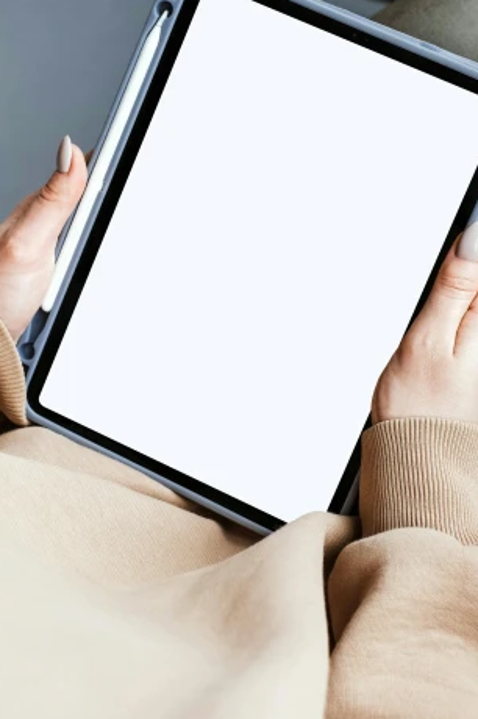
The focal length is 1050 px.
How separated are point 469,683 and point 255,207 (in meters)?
0.27

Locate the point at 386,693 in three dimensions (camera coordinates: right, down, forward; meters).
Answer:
(0.07, 0.16, 0.50)

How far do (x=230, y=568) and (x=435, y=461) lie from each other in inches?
4.8

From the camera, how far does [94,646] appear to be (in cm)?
46

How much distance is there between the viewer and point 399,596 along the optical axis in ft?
1.69

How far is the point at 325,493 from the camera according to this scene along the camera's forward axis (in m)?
0.62

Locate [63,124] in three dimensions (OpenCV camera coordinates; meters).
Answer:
(-0.19, -0.25, 1.11)

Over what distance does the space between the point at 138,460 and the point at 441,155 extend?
249mm

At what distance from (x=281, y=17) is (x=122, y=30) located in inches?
23.5

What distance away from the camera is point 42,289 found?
65cm

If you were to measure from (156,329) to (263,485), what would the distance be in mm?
110

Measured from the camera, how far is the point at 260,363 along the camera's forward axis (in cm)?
61

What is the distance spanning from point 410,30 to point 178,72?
0.17 metres

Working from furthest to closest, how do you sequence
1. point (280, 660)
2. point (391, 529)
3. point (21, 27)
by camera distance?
point (21, 27) → point (391, 529) → point (280, 660)

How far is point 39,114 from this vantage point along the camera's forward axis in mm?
1109

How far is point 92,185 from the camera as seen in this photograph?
2.00 ft

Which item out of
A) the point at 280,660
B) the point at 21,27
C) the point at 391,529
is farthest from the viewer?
the point at 21,27

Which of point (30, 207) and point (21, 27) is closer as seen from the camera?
point (30, 207)

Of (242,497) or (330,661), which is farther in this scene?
(242,497)

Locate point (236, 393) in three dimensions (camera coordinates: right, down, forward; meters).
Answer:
(0.00, 0.02, 0.62)

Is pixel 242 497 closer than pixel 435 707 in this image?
No

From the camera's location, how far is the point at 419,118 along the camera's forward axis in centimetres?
57

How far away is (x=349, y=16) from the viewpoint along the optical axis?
559mm
